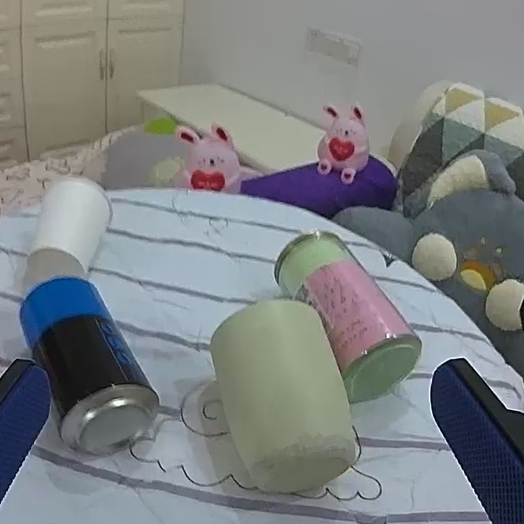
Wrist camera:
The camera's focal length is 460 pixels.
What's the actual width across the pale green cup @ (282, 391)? 7.2 centimetres
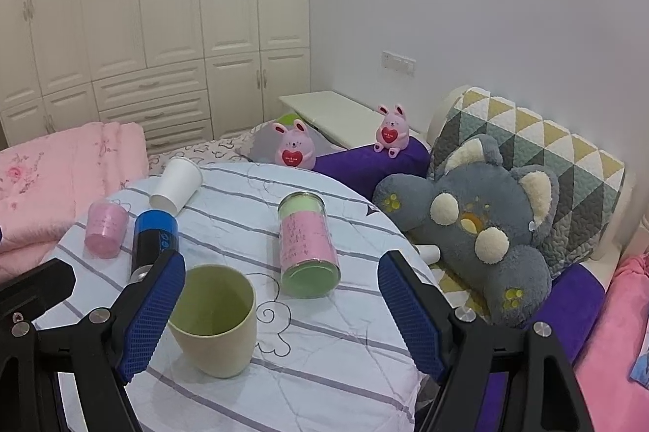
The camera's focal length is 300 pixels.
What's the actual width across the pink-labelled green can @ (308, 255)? 6.0 centimetres
